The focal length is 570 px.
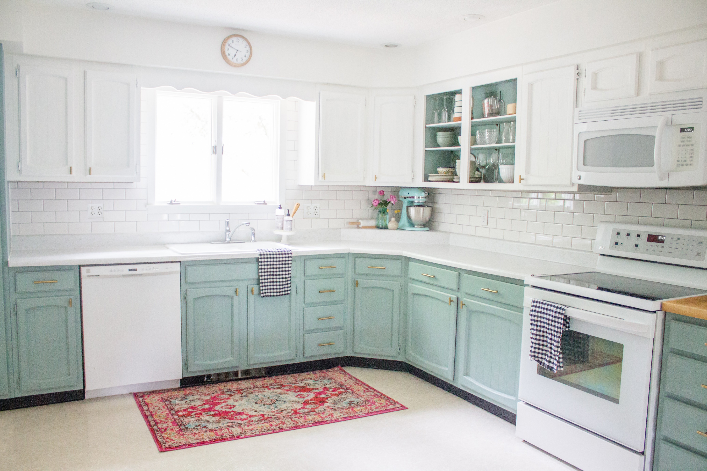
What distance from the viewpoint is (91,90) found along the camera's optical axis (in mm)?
3662

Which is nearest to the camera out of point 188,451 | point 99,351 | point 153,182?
point 188,451

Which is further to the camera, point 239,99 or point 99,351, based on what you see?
point 239,99

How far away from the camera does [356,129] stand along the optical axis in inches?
179

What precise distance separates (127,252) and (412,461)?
222 centimetres

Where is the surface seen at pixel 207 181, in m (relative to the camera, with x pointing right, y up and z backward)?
(-1.13, 0.42, -4.40)

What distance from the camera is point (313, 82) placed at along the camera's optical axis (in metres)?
4.37

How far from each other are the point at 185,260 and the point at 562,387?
237cm

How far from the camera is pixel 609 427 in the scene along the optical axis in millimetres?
2627

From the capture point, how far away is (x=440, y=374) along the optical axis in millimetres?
3791

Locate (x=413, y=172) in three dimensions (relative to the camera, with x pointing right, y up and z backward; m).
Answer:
(0.47, 0.50, -4.52)

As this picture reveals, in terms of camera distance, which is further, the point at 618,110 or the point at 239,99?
the point at 239,99

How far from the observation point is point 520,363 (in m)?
3.11

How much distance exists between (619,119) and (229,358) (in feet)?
9.17

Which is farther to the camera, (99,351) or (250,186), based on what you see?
(250,186)

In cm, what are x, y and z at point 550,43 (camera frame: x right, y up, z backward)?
(116, 113, -336)

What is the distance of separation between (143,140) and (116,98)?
16.5 inches

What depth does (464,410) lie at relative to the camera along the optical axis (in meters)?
3.52

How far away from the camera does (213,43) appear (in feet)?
13.1

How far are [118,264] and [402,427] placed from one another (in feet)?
6.49

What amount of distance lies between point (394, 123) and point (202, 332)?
216 centimetres

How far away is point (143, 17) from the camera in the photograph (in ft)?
12.4

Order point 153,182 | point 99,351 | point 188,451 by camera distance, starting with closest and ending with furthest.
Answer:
point 188,451
point 99,351
point 153,182
